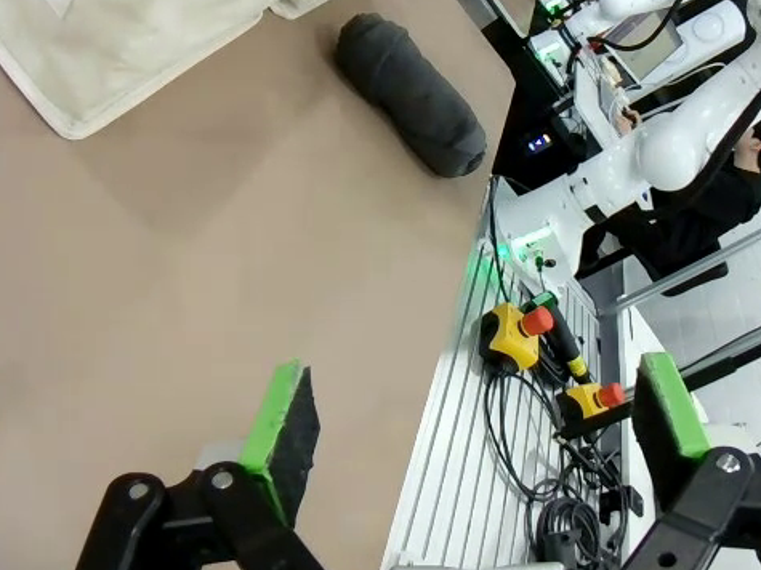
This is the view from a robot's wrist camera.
Looking at the picture, what's the actual width of the dark charcoal towel at column 380, row 60 (centimetres)? Leave out the unit.
6.9
distance camera the dark charcoal towel at column 380, row 60
(in centimetres) Leave out the unit.
58.1
From end to end, how long is the dark charcoal towel at column 380, row 60 (centimetres)? Leave out the unit.
21.4
